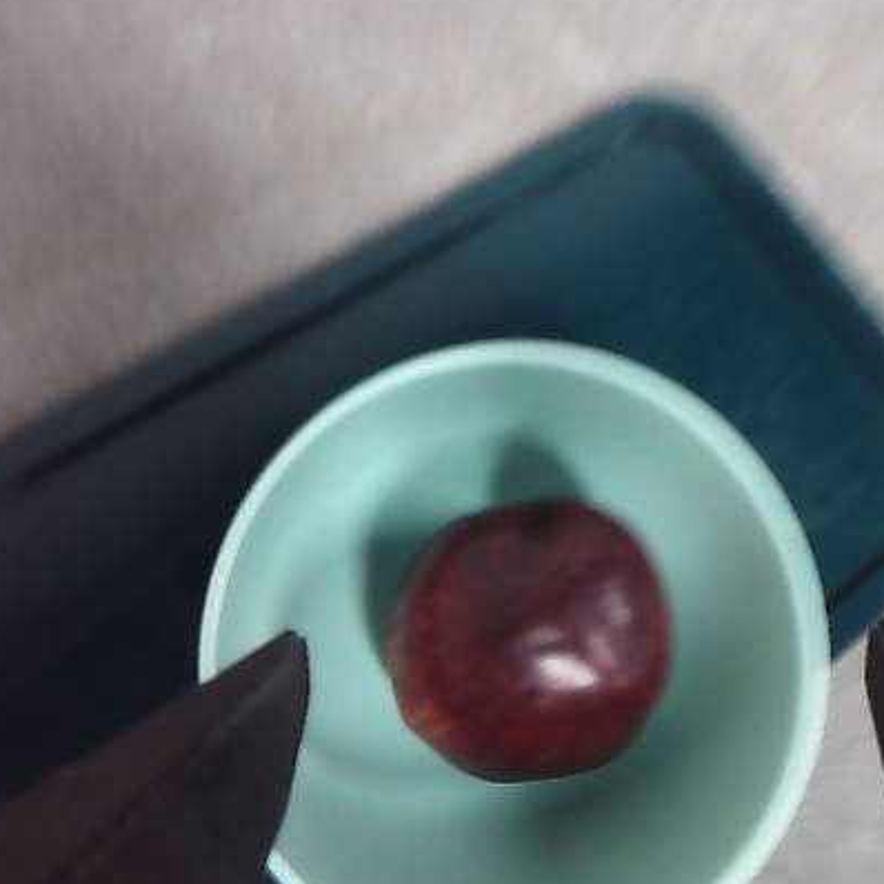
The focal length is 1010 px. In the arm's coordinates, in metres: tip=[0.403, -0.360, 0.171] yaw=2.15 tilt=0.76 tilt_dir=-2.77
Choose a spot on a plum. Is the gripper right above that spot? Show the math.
Plum: at (527, 640)
Going straight down, the gripper lands at: (512, 722)
Error right in the picture: about 0.003 m
Error up in the picture: about 0.015 m
Picture right, in the arm's axes = (cos(yaw), sin(yaw)) = (cos(2.15), sin(2.15)) = (-0.547, 0.837)
Picture up, in the arm's axes = (-sin(yaw), cos(yaw)) = (-0.837, -0.547)
Move = error right * picture right + error up * picture up = 0.003 * (-0.547, 0.837) + 0.015 * (-0.837, -0.547) = (-0.014, -0.006) m
New position = tip + move = (0.403, -0.360) + (-0.014, -0.006) = (0.389, -0.366) m
Length of the move = sqrt((-0.014)^2 + (-0.006)^2) = 0.015 m
Lined up (within 0.02 m)? 0.015 < 0.02, so yes
